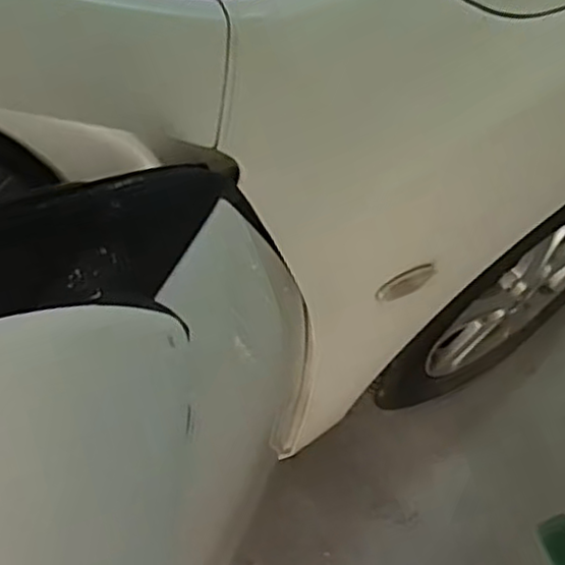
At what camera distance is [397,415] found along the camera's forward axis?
4.632ft

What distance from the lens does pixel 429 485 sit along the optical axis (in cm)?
137.4

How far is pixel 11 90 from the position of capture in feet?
1.742

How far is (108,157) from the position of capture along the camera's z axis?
0.568 m

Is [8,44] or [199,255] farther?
[199,255]

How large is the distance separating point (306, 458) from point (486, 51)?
0.821 m

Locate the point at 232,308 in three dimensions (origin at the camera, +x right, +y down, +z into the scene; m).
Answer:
(-0.042, 0.022, 0.619)

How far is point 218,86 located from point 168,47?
0.045 meters

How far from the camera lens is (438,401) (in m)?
1.423

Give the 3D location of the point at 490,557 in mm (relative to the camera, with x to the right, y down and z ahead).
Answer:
(379, 500, 1319)

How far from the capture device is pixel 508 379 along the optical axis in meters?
1.434

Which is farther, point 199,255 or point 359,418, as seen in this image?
point 359,418

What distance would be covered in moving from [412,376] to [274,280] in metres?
0.627

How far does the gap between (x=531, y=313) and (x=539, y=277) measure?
0.171 meters

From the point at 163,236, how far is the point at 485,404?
1.050 m

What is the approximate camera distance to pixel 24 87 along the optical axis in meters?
0.536

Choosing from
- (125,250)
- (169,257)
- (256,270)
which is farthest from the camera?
(256,270)

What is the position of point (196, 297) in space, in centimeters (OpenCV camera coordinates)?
(-6.8, 1.2, 58.6)

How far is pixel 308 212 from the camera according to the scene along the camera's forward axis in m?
0.892

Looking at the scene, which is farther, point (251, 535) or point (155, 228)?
point (251, 535)

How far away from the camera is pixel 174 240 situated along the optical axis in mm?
549

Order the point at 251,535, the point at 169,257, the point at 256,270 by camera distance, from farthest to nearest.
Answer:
the point at 251,535
the point at 256,270
the point at 169,257

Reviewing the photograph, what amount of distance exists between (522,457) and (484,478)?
8.9cm
